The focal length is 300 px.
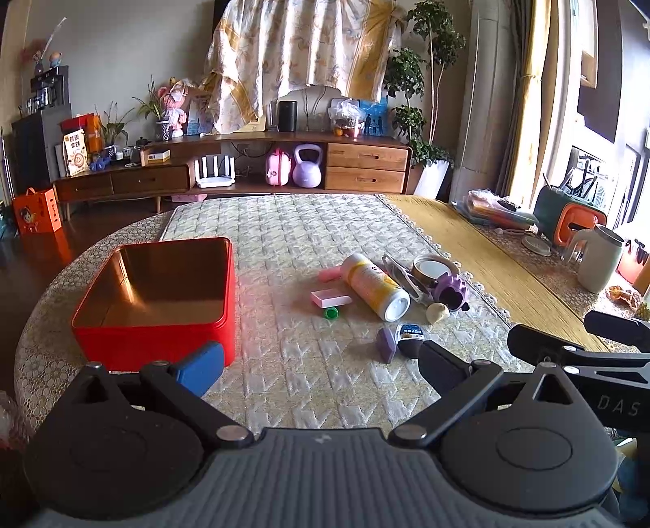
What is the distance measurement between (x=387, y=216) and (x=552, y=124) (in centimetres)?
160.0

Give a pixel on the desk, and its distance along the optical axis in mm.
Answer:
(308,227), 598 mm

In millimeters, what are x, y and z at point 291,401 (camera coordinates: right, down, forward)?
(-29, 125, 272)

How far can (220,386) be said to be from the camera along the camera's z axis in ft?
0.915

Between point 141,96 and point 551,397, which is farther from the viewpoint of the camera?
point 141,96

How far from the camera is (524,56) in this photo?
1162 mm

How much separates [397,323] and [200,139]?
5.787 feet

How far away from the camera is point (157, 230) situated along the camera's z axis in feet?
1.857

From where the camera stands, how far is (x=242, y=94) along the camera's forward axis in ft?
5.352

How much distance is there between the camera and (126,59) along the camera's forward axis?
1.417m

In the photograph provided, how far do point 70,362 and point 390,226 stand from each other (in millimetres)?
615

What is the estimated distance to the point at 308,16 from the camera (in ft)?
4.529

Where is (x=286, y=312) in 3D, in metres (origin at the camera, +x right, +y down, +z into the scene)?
(-0.045, 0.052, 0.383)

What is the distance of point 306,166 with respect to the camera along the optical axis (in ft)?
5.719

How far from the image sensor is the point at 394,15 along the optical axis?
1405 mm

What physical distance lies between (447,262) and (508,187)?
5.015ft

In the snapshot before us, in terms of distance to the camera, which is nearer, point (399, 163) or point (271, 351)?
point (271, 351)

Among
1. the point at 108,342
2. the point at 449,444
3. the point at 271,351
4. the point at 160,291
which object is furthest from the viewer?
the point at 160,291
